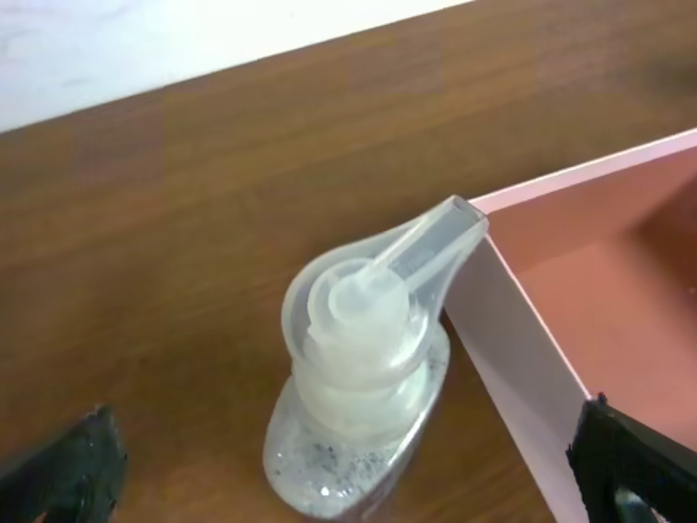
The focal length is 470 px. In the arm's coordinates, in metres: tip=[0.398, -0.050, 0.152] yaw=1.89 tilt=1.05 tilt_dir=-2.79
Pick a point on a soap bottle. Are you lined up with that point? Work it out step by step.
Soap bottle: at (357, 334)
Where the gripper would land if lowered straight down: (361, 483)
Error right in the picture ≈ 0.002 m
Error up in the picture ≈ 0.024 m
Picture right, in the arm's axes = (cos(yaw), sin(yaw)) = (cos(1.89), sin(1.89)) = (-0.314, 0.949)
Picture up, in the arm's axes = (-sin(yaw), cos(yaw)) = (-0.949, -0.314)
Move = error right × picture right + error up × picture up = 0.002 × (-0.314, 0.949) + 0.024 × (-0.949, -0.314) = (-0.023, -0.006) m
Target = tip + move = (0.398, -0.050) + (-0.023, -0.006) = (0.375, -0.056) m
Length of the move = √((-0.023)² + (-0.006)²) = 0.024 m
Lined up (within 0.02 m)? 0.024 ≥ 0.02, so no
